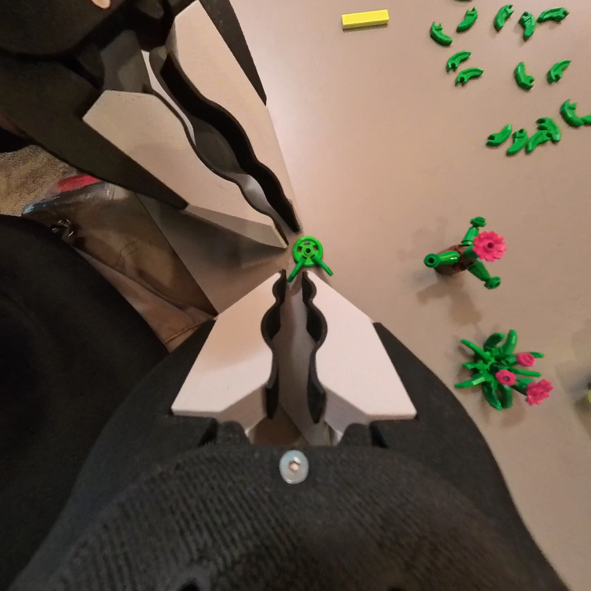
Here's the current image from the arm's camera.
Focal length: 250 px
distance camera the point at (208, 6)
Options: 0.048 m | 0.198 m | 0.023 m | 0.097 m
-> 0.097 m
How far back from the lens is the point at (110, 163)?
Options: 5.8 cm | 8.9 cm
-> 8.9 cm
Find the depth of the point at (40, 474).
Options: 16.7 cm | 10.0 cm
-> 10.0 cm
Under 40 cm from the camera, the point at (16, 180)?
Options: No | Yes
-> No
